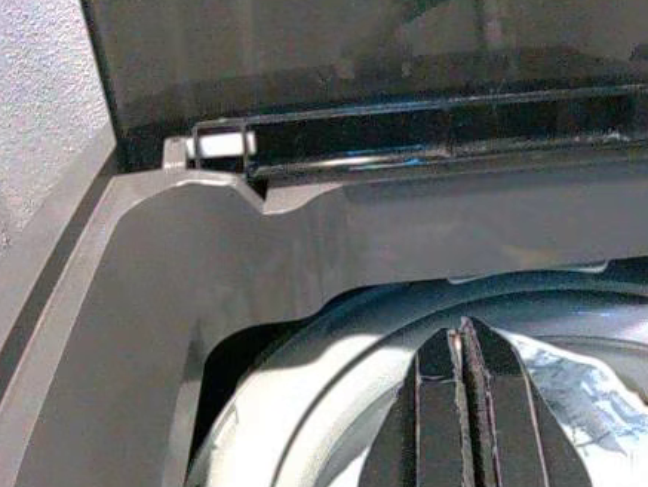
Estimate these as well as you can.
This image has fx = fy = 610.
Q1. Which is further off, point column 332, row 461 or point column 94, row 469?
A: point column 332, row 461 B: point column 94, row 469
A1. A

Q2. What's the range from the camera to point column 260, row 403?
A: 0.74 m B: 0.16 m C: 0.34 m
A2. C

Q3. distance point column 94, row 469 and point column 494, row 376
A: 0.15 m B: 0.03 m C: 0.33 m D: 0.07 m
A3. A

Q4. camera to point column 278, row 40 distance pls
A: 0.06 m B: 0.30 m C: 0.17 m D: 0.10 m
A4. B

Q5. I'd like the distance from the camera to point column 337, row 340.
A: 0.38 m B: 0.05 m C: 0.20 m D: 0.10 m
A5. A

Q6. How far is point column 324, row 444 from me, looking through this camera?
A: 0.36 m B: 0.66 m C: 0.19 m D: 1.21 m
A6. A

